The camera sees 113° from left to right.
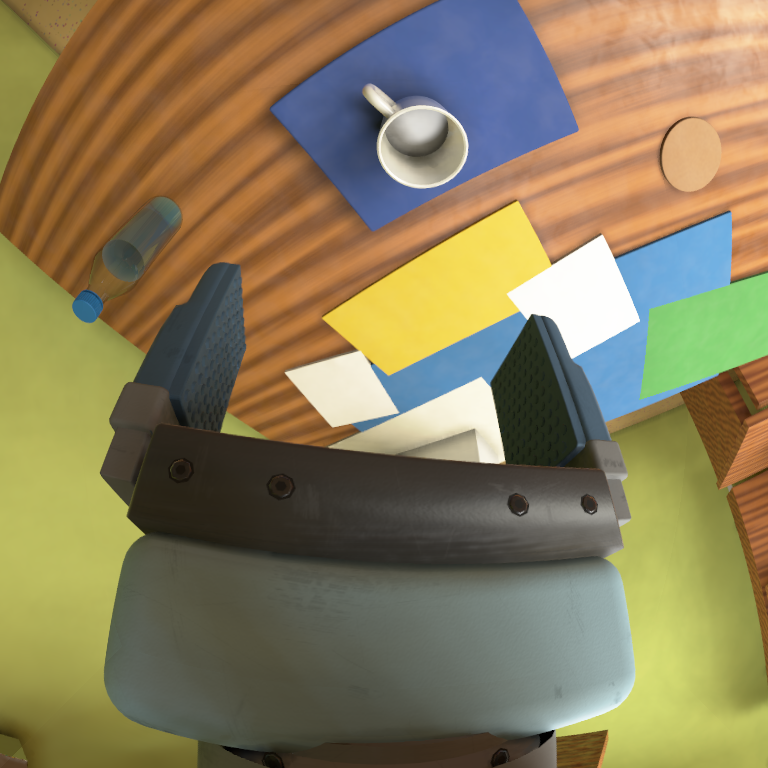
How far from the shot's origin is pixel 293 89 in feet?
1.090

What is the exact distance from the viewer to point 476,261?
53.0 cm

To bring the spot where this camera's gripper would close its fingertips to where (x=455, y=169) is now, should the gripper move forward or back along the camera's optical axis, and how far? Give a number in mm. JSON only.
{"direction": "forward", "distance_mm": 196}

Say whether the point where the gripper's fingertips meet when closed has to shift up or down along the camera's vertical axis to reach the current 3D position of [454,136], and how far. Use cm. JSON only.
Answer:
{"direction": "up", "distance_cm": 23.7}

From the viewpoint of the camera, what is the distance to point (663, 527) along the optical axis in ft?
5.786

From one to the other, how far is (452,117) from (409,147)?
0.111m

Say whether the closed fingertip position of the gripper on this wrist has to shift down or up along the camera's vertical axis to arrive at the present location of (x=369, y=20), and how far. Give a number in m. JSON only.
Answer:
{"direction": "up", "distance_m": 0.373}

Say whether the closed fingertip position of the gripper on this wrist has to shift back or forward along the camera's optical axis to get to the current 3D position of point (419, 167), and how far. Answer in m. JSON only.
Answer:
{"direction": "forward", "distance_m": 0.240}

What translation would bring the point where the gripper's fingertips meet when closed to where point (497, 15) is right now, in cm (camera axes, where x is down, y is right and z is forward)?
(-36.1, 11.8, 12.9)

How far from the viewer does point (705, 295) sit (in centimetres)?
53.8

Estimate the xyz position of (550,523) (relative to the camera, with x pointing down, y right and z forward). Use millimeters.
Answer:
(27, 32, 66)

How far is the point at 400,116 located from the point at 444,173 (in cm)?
9.7

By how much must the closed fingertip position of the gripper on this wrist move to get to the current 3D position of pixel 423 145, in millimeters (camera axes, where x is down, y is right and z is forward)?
(-252, 45, 252)

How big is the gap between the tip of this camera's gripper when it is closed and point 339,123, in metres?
0.365

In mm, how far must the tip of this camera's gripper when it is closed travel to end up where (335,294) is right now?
482

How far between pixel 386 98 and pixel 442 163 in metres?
0.092

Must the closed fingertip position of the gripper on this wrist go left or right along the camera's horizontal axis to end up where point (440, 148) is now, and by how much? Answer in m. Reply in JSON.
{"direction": "right", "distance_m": 0.065}

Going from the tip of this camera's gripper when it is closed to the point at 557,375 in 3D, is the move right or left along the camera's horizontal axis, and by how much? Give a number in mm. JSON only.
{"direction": "right", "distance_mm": 51}

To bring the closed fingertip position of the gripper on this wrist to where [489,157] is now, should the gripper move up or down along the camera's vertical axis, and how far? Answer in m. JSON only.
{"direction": "up", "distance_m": 0.249}

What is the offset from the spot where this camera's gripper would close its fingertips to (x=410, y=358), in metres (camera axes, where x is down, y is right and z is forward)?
(-0.027, 0.048, 0.558)
